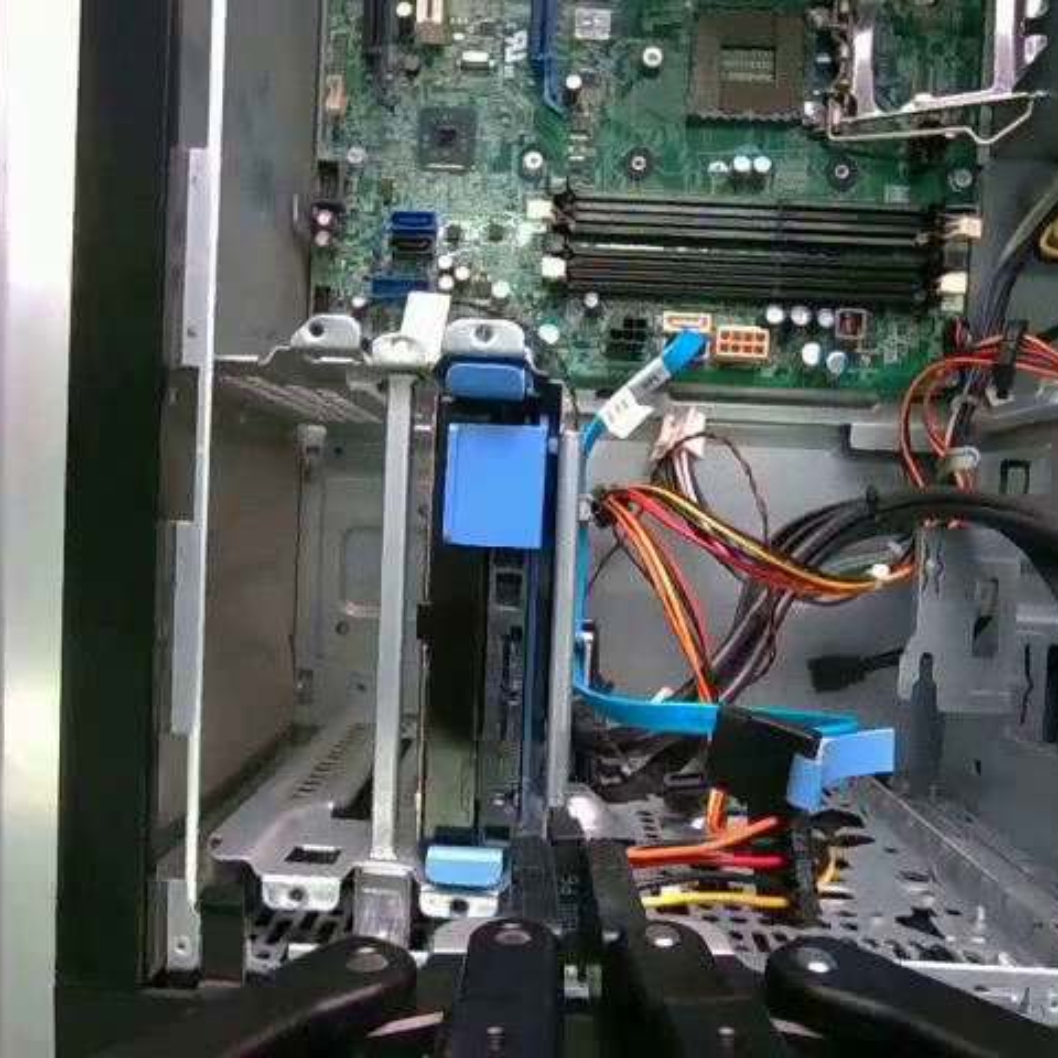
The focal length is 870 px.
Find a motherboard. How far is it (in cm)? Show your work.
Location: (618, 175)
Endpoints: (316, 197), (975, 197)
Size in pixels = 975 - 316 = 659 px
Real size ≈ 24.2 cm
Depth = focal length × real size / size in pixels = 870 × 24.2 / 659 = 31.9 cm
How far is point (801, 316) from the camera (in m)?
0.311
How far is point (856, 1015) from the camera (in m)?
0.098
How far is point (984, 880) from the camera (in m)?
0.228
